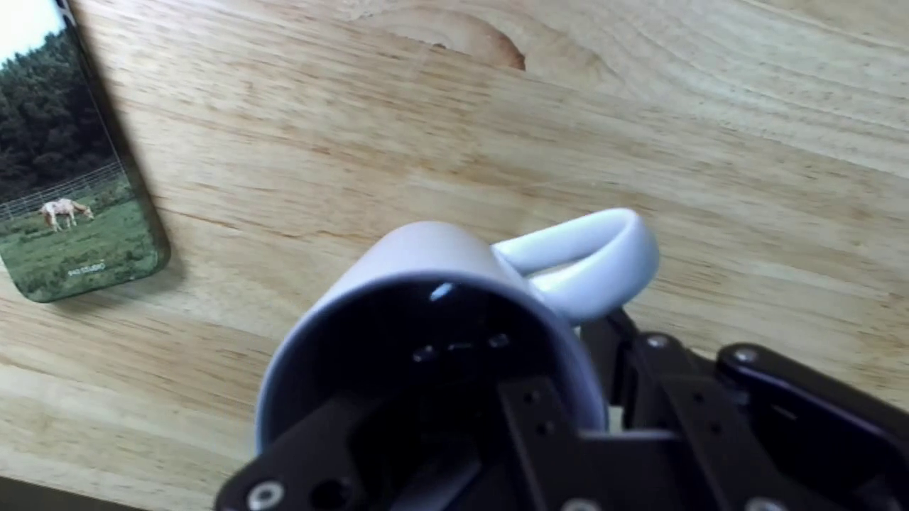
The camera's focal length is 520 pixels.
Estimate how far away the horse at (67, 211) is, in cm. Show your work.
True size ≈ 2.0 cm
Endpoints: (45, 221), (84, 205)
Apparent size = sqrt((84 - 45)^2 + (221 - 205)^2) = 42 px
Distance = focal length * true size / apparent size = 520 * 2.0 / 42 = 24.8 cm
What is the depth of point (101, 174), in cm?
23.1
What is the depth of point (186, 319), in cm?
25.9
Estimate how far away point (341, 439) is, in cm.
9.1
